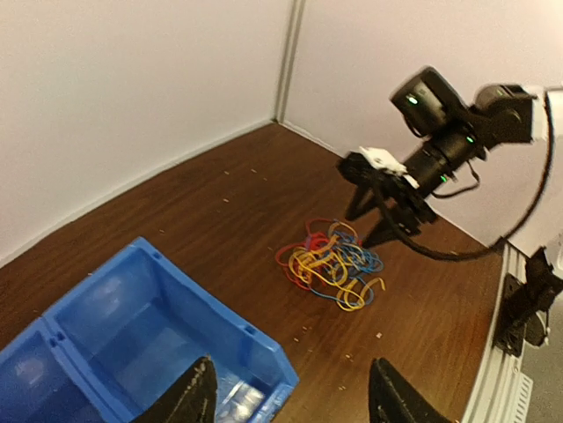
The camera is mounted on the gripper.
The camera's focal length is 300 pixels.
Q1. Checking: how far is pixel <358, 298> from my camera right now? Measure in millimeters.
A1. 443 millimeters

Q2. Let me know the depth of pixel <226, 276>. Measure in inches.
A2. 17.1 inches

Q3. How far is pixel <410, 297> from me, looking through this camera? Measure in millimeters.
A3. 457 millimeters

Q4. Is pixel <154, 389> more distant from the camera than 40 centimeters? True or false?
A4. false

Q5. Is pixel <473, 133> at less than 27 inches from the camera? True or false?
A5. true

